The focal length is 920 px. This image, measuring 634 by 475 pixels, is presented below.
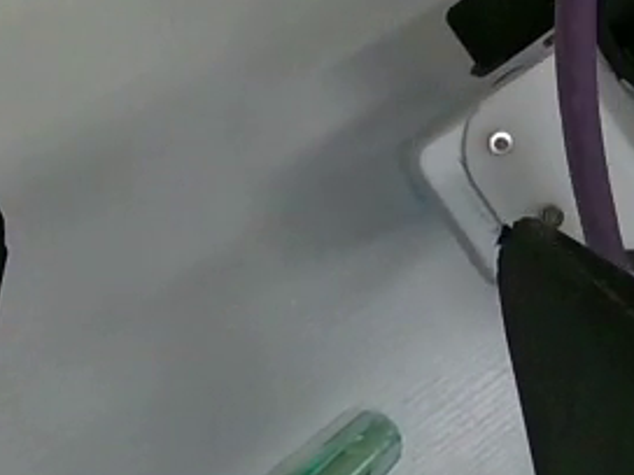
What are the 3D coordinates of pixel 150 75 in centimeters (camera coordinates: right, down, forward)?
(-6.2, -6.0, 33.6)

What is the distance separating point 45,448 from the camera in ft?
1.027

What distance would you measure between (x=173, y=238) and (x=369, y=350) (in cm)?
8.9

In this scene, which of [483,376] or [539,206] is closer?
[539,206]

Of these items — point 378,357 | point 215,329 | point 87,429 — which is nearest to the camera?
point 87,429

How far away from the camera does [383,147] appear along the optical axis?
0.373m

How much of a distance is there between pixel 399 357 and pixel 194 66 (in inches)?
5.46

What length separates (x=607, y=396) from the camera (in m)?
0.103

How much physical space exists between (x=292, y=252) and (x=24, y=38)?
0.417ft

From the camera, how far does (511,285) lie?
0.143 m

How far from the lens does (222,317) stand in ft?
1.118

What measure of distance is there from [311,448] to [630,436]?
0.864ft

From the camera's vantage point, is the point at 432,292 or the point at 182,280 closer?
the point at 182,280

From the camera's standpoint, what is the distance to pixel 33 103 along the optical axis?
0.318 meters

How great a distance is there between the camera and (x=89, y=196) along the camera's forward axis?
0.324 m

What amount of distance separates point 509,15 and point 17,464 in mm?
213

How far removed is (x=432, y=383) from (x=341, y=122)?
0.359 ft

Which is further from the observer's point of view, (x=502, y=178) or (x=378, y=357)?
(x=378, y=357)

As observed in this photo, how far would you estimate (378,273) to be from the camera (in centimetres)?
36.7

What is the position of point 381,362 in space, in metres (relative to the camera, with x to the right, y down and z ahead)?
(0.024, 0.047, 0.365)

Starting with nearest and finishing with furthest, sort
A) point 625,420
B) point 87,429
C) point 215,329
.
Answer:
point 625,420 < point 87,429 < point 215,329

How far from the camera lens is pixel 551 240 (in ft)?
0.417

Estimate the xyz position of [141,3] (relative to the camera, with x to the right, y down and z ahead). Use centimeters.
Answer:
(-6.7, -8.8, 33.6)
